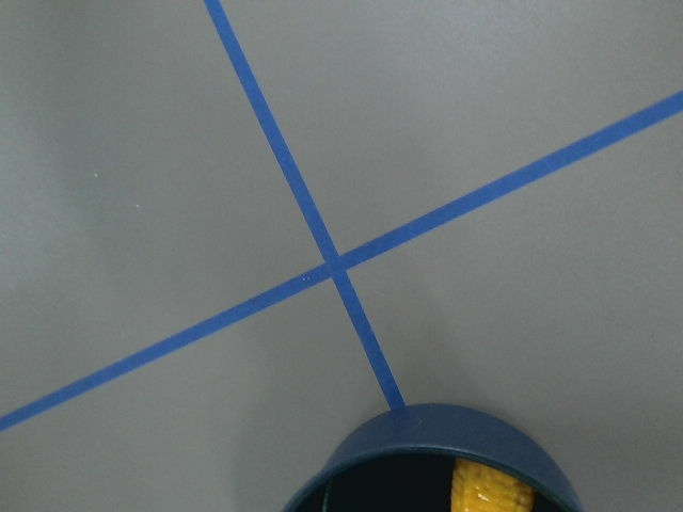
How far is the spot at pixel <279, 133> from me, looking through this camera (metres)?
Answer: It's roughly 0.319 metres from the lens.
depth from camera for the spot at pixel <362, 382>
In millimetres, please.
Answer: Around 308 millimetres.
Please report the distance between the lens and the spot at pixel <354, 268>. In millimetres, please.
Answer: That's 309 millimetres.
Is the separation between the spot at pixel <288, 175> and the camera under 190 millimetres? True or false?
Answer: False
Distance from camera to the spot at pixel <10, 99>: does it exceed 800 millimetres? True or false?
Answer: False
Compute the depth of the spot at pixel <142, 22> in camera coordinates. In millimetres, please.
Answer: Roughly 339 millimetres from the viewpoint.
